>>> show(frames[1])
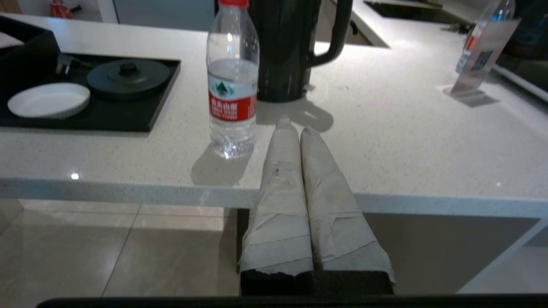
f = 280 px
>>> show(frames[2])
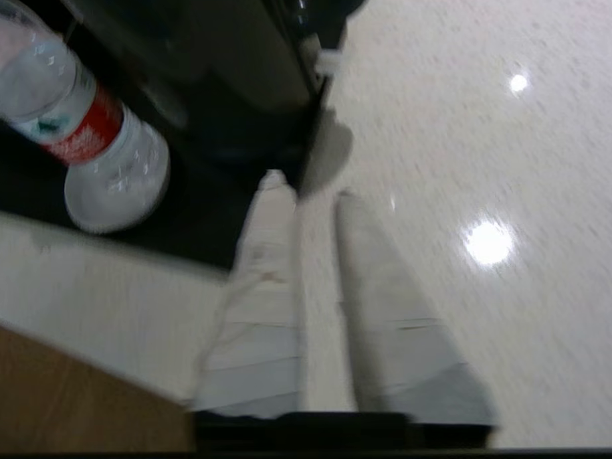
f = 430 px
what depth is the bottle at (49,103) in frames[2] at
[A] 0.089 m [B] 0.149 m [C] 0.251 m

[C]

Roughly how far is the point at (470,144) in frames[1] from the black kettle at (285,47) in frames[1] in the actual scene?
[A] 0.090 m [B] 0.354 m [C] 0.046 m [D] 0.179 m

[B]

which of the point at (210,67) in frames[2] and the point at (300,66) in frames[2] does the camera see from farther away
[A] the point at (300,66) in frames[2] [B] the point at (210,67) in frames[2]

[A]

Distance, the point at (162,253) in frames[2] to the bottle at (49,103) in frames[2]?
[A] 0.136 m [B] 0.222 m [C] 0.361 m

[A]

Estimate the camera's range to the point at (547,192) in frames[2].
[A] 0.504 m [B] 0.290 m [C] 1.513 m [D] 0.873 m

[B]

